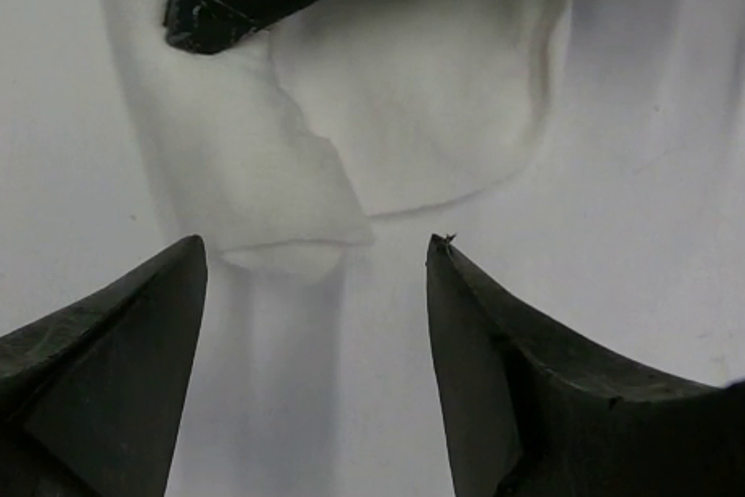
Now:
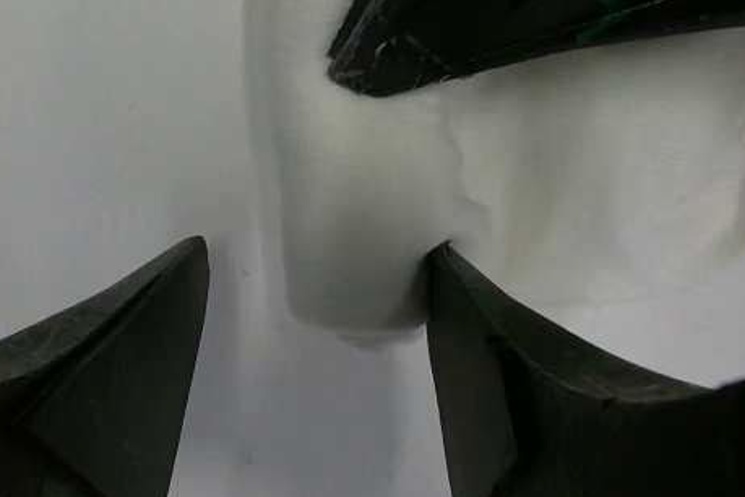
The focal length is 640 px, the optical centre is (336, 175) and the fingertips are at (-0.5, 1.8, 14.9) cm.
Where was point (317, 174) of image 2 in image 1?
[173, 119]
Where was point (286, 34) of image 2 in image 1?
[125, 12]
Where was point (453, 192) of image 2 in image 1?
[298, 129]
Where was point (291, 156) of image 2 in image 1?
[151, 109]
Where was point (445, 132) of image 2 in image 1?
[275, 77]
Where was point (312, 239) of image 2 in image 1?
[186, 176]
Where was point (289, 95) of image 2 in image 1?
[137, 59]
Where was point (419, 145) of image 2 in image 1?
[255, 89]
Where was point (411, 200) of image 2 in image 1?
[265, 137]
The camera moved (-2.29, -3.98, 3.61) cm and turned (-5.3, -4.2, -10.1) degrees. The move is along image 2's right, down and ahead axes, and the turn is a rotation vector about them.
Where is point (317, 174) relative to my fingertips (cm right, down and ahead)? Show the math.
Same point in image 1: (173, 119)
Lens distortion: small
Without the rotation = (173, 119) rotated by (5.3, 4.2, 10.1) degrees = (237, 37)
Parallax in y = 37 - 174 = -137 px
Pixels from centre = 37 - 175 = -138 px
Depth = (focal length × move down - pixels from centre × move ahead) / parallax = (640 × (-3.98) - (-138) × 3.61) / (-137) = (-2547.2 - (-498.18)) / (-137) = -2049.02 / (-137) = 15.0 cm
Right of the camera = (x - centre x) × depth / focal length = (317 - 336) × 15.0 / 640 = -0.4 cm
Down from the camera = (y - centre y) × depth / focal length = (174 - 175) × 15.0 / 640 = 0.0 cm
From the fingertips = (right, down, depth) - fingertips = (-0.4, 0.0, 15.0) - (-0.5, 1.8, 14.9) = (0.1, -1.8, 0.1) cm
Between the fingers? maybe
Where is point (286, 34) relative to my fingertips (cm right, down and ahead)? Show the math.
Same point in image 1: (125, 12)
Lens distortion: small
Without the rotation = (125, 12) rotated by (5.3, 4.2, 10.1) degrees = (207, -80)
Parallax in y = -80 - 34 = -114 px
Pixels from centre = -80 - 175 = -255 px
Depth = (focal length × move down - pixels from centre × move ahead) / parallax = (640 × (-3.98) - (-255) × 3.61) / (-114) = (-2547.2 - (-920.55)) / (-114) = -1626.65 / (-114) = 14.3 cm
Right of the camera = (x - centre x) × depth / focal length = (286 - 336) × 14.3 / 640 = -1.1 cm
Down from the camera = (y - centre y) × depth / focal length = (34 - 175) × 14.3 / 640 = -3.2 cm
From the fingertips = (right, down, depth) - fingertips = (-1.1, -3.2, 14.3) - (-0.5, 1.8, 14.9) = (-0.6, -5.0, -0.6) cm
Between the fingers? no
